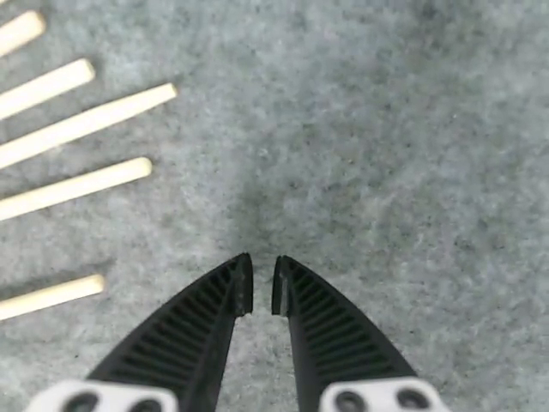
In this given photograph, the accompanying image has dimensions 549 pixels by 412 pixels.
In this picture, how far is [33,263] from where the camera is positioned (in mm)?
128

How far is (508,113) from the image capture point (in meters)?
0.114

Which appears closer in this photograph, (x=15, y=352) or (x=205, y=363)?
(x=205, y=363)

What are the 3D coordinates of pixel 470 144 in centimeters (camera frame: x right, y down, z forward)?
(6.0, -1.7, 11.7)

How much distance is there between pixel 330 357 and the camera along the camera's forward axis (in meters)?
0.086

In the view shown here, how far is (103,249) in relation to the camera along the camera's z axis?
0.127 meters

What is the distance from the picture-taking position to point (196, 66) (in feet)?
0.370

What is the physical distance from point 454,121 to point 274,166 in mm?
55

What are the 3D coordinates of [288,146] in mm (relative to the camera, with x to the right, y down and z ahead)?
(6, -17, 118)

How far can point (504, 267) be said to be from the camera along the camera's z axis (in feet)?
0.412

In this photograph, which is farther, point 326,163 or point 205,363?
point 326,163

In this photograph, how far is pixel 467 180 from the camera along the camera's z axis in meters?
0.119

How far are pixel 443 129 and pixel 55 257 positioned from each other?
128mm

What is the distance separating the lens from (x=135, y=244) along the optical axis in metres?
0.126

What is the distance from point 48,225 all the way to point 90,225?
1.4cm

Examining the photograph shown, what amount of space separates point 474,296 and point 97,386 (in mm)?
114

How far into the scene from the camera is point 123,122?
11.7 centimetres

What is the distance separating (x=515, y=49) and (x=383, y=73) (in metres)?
0.037

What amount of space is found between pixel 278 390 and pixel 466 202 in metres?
0.090

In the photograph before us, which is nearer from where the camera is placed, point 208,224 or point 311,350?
point 311,350

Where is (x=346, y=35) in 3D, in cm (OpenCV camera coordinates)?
(2.2, -4.7, 11.0)
